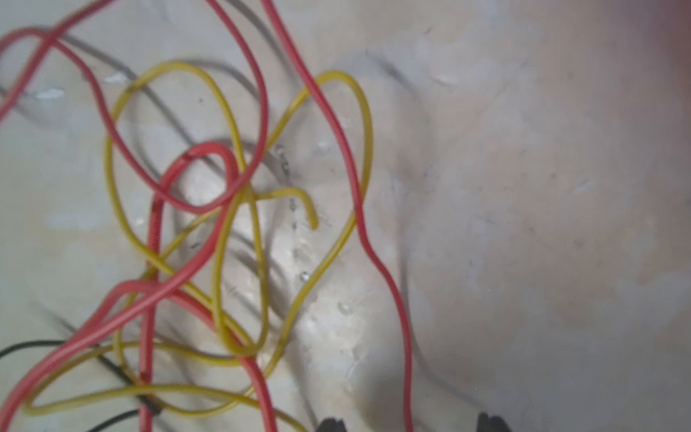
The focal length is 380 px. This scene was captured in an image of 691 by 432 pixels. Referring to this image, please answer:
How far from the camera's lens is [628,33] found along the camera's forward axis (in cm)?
7.2

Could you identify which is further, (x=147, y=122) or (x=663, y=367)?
(x=147, y=122)

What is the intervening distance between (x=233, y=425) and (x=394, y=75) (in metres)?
0.104

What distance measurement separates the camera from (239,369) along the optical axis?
116 millimetres

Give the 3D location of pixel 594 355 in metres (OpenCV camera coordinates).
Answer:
(0.062, 0.032, 0.085)

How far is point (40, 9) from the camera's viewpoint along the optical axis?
11.5cm

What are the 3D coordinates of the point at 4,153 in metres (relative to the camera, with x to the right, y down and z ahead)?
(-0.095, -0.017, 0.127)

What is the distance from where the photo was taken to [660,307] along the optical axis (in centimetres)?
7.8

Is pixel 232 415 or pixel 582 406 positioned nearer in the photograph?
pixel 582 406

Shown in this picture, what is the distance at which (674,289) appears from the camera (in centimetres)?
7.7

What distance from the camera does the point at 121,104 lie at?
0.367 feet

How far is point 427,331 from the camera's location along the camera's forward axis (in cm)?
9.7

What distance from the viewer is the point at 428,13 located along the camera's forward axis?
0.084 m

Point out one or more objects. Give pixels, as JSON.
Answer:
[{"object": "red strand", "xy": [407, 345]}]

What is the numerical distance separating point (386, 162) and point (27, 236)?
0.110m

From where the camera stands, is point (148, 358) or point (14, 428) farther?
point (14, 428)

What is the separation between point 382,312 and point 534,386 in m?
0.043

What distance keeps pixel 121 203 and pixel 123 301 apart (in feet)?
0.085
